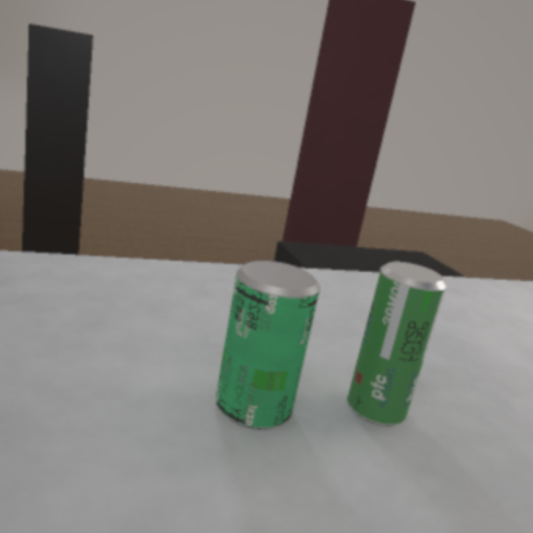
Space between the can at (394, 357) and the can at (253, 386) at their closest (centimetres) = 5.4
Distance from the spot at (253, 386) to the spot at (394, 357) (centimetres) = 11.8
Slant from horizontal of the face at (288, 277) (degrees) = 0
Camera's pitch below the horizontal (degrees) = 19
